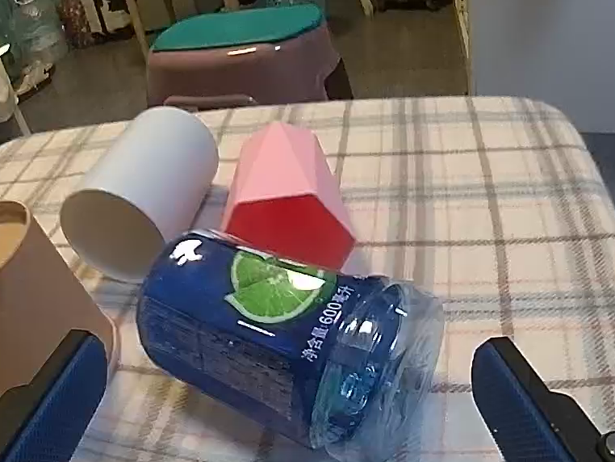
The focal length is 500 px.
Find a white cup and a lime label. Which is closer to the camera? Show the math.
White cup: pixel (145, 191), depth: about 25.5 cm
Lime label: pixel (271, 290), depth: about 17.2 cm
Compare the depths: 17.2 < 25.5
Closer to the camera: lime label
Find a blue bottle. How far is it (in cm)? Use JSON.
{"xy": [329, 359], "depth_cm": 14.8}
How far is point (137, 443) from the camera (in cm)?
19.8
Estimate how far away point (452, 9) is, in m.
2.163
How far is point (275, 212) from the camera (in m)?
0.225
